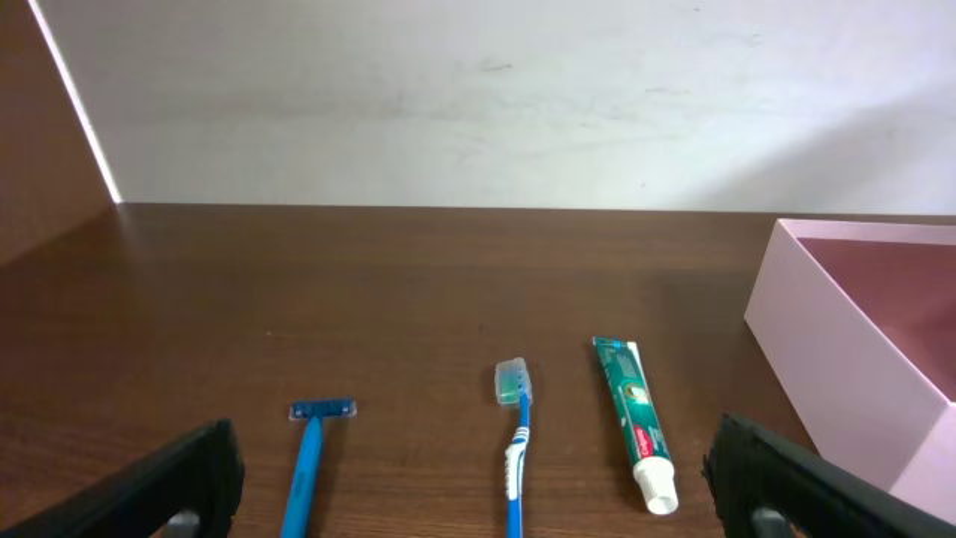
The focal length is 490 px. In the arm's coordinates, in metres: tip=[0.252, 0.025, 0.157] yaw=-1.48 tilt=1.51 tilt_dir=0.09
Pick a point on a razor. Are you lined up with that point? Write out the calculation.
Razor: at (311, 464)
Going straight down, the gripper lands: below the picture
Offset right in the picture ~ -0.097 m
Offset up in the picture ~ 0.117 m
Picture right, in the arm's axes = (cos(yaw), sin(yaw)) = (cos(-1.48), sin(-1.48)) = (0.091, -0.996)
Picture up, in the arm's axes = (-sin(yaw), cos(yaw)) = (0.996, 0.091)
Move = offset right * picture right + offset up * picture up = -0.097 * (0.091, -0.996) + 0.117 * (0.996, 0.091) = (0.108, 0.107) m
Goal = tip + move = (0.252, 0.025) + (0.108, 0.107) = (0.360, 0.132) m
Length of the move = sqrt(0.108**2 + 0.107**2) = 0.152 m
Lined up (within 0.02 m)? 0.152 >= 0.02, so no
